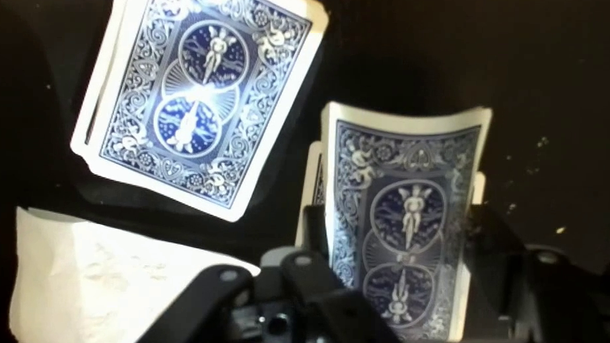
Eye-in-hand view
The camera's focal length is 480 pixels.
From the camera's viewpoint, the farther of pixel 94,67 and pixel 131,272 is pixel 131,272.
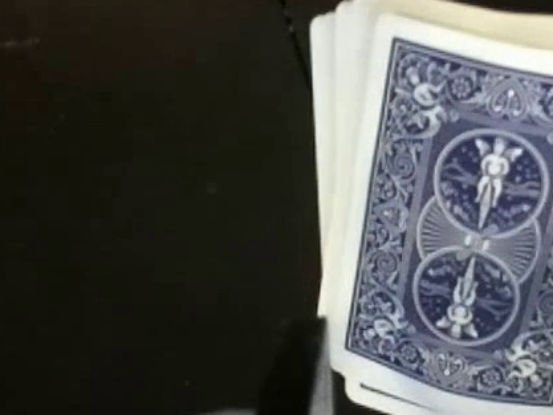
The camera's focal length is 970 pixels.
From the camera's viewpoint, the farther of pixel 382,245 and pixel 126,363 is pixel 126,363.
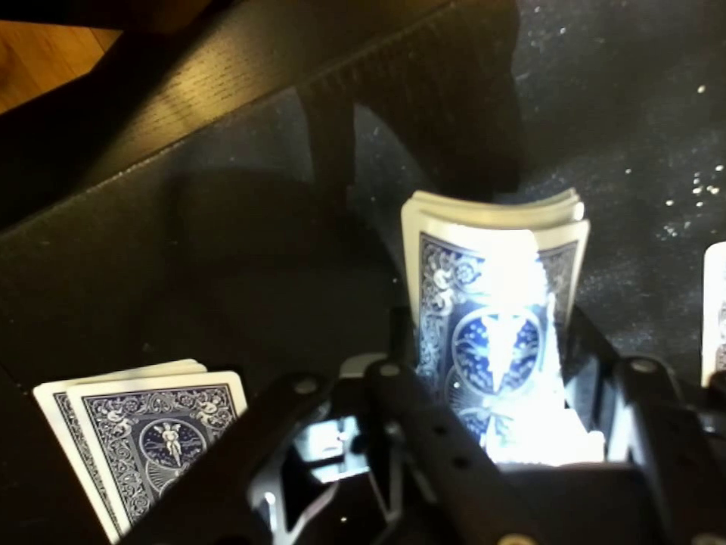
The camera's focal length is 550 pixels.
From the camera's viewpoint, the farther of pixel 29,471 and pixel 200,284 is pixel 29,471.
